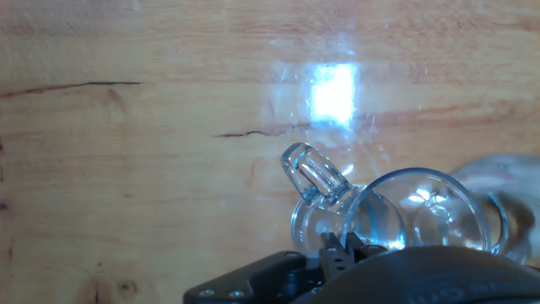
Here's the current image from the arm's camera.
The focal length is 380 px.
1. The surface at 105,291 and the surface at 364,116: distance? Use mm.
350
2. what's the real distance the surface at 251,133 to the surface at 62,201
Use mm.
238
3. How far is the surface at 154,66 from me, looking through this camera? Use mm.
431
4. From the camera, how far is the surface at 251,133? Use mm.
413
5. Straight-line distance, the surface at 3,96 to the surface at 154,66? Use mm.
198
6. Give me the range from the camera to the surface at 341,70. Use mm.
398
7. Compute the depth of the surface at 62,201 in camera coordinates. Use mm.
449
